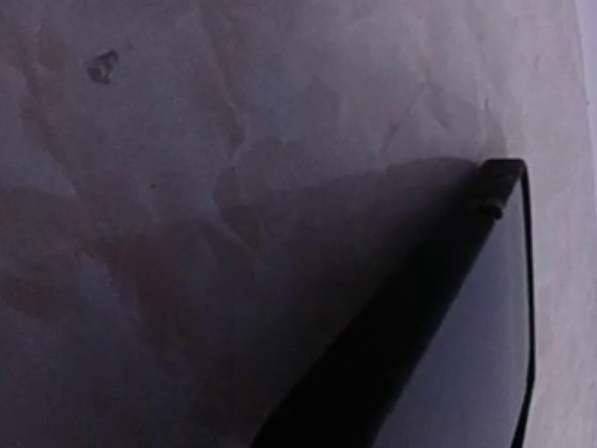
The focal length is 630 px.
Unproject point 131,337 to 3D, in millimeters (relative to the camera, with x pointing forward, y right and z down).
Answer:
(94, -26, 17)

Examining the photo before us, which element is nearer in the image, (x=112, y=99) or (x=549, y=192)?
(x=112, y=99)

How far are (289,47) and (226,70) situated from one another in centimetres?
1.7

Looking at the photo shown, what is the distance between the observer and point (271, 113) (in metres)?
0.11

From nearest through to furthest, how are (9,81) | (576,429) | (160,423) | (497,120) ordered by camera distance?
(9,81)
(160,423)
(497,120)
(576,429)

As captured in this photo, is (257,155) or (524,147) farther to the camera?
(524,147)

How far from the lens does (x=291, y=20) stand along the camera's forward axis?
0.11 metres

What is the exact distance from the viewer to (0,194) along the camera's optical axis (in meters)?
0.08

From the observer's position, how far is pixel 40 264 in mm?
82

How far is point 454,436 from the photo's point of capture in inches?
4.36

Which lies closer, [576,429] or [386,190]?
[386,190]

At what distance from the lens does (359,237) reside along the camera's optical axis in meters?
0.14

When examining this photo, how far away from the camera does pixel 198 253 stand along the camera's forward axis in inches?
4.04

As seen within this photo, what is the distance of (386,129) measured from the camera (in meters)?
0.14

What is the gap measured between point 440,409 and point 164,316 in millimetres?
48

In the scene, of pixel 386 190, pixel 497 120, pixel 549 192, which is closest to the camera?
pixel 386 190

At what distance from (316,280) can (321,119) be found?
32 millimetres

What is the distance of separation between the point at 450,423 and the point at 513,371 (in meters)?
0.07

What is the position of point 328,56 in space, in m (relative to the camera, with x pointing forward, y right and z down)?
(0.123, 0.006, -0.033)

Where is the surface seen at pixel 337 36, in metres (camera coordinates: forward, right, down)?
(0.124, 0.007, -0.038)

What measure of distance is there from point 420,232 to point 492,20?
0.238 ft

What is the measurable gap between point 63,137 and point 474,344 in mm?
87

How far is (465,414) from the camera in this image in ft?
0.39
